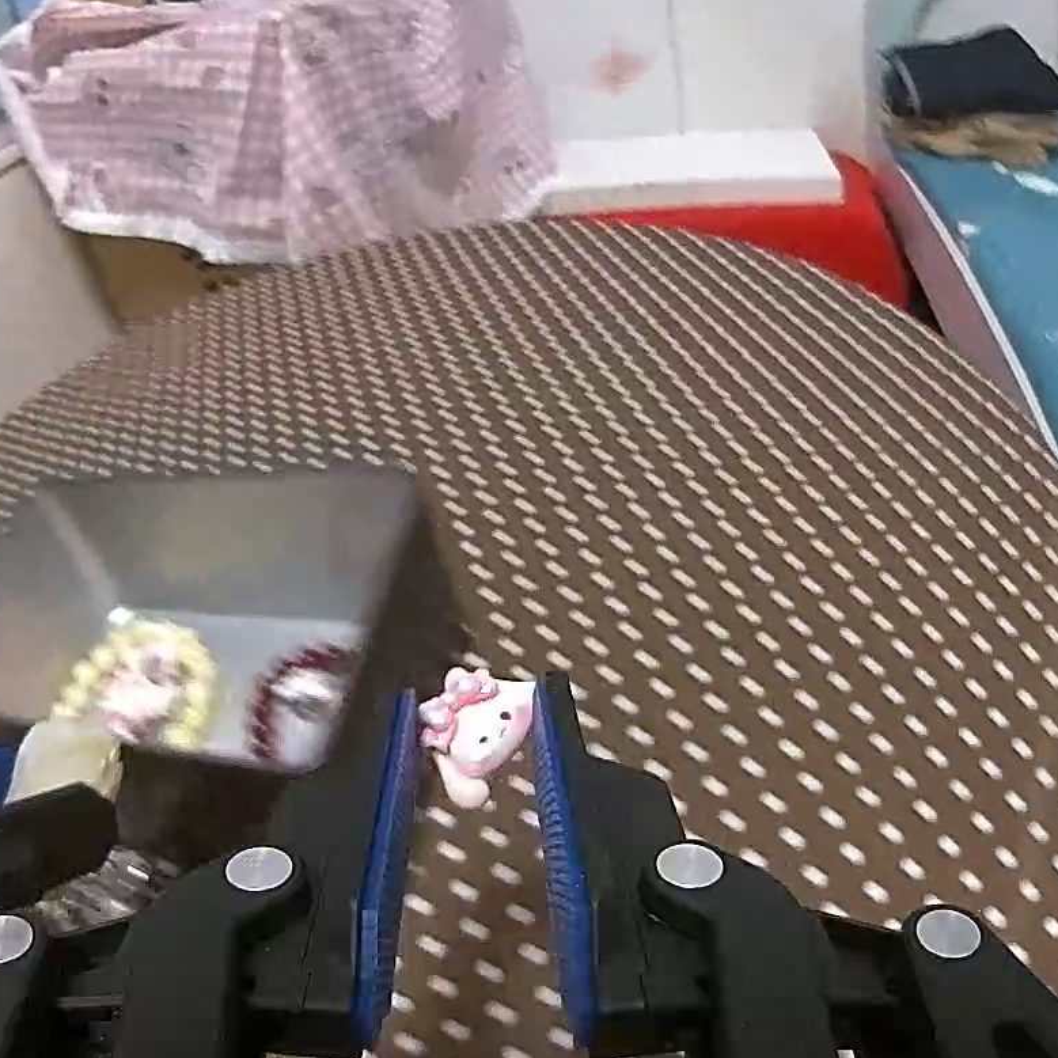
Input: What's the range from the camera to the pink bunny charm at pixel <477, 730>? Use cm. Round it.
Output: 13 cm.
